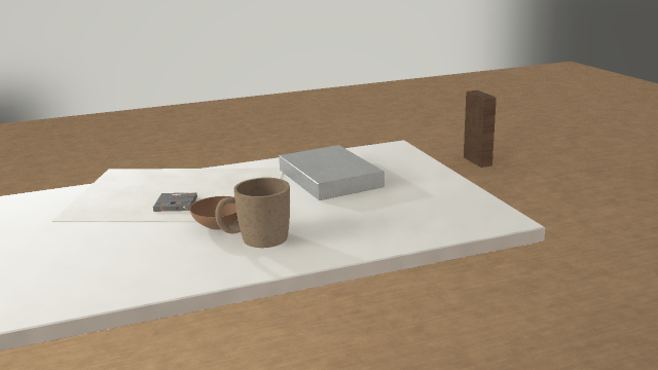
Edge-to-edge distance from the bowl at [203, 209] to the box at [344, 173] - 15 cm
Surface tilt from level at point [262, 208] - 88°
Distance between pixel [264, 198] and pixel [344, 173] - 29 cm
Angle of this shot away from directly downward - 69°
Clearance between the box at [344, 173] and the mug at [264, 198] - 14 cm
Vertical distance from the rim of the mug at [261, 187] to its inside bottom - 9 cm
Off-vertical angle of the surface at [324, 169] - 90°
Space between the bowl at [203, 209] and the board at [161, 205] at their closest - 5 cm
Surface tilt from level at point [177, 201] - 2°
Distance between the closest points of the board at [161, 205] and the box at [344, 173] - 20 cm
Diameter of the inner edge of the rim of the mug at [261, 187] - 8 cm
